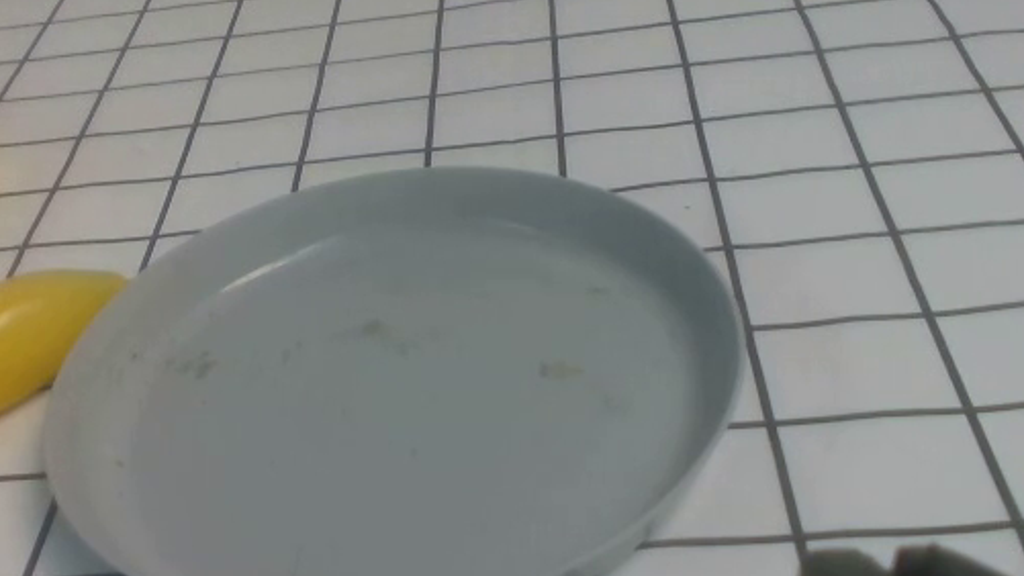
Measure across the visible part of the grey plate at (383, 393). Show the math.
Actual span ≈ 18.9 cm
Edges: (43, 445), (738, 372)
Apparent span = √((738 - 43)² + (445 - 372)²) = 699 px
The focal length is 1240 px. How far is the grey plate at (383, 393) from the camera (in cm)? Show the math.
Distance from the camera = focal length × actual span / apparent span = 1240 × 18.9 / 699 = 33.5 cm
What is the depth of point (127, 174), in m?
0.497
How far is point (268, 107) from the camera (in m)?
0.524
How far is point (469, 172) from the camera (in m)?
0.414
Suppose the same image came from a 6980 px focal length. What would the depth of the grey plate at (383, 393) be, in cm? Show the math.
Distance from the camera = focal length × actual span / apparent span = 6980 × 18.9 / 699 = 188.7 cm
